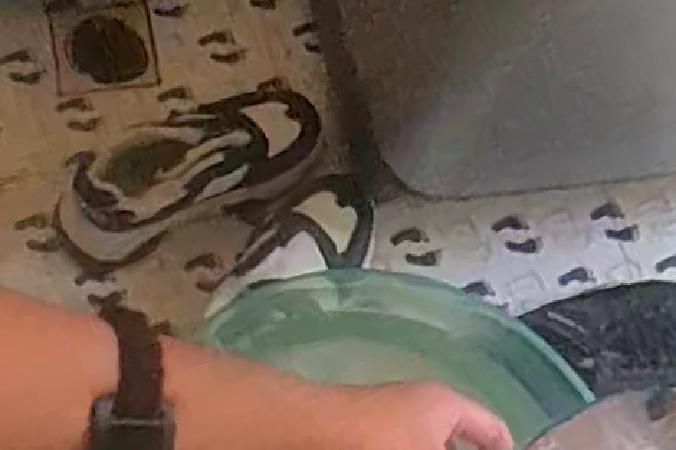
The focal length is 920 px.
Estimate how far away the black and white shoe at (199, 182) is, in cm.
85.0
